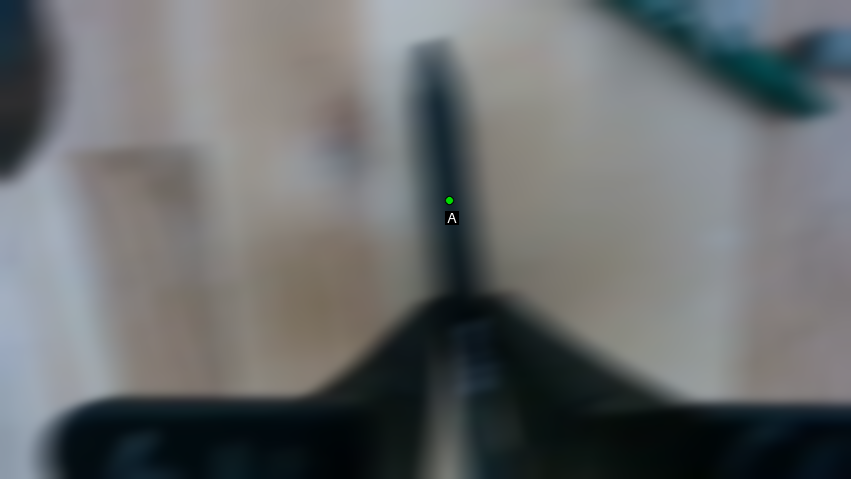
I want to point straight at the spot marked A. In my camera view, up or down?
Up

